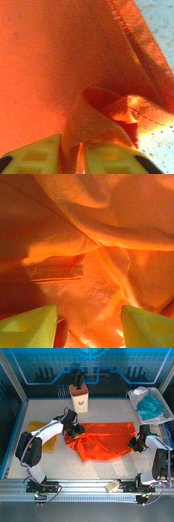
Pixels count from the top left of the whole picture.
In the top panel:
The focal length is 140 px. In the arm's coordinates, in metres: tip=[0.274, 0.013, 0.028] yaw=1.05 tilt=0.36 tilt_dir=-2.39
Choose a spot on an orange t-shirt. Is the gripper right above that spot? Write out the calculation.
Orange t-shirt: pixel (26, 72)
Spot straight below the gripper: (72, 141)
Offset right in the picture ~ -0.044 m
Offset up in the picture ~ 0.038 m
Picture right, in the arm's axes = (cos(yaw), sin(yaw)) = (cos(1.05), sin(1.05)) = (0.498, 0.867)
Picture up, in the arm's axes = (-sin(yaw), cos(yaw)) = (-0.867, 0.498)
Move = offset right * picture right + offset up * picture up = -0.044 * (0.498, 0.867) + 0.038 * (-0.867, 0.498) = (-0.055, -0.019) m
Goal = tip + move = (0.274, 0.013) + (-0.055, -0.019) = (0.219, -0.006) m
Distance to move = sqrt((-0.055)**2 + (-0.019)**2) = 0.058 m
Lined up (within 0.02 m)? 0.058 >= 0.02, so no
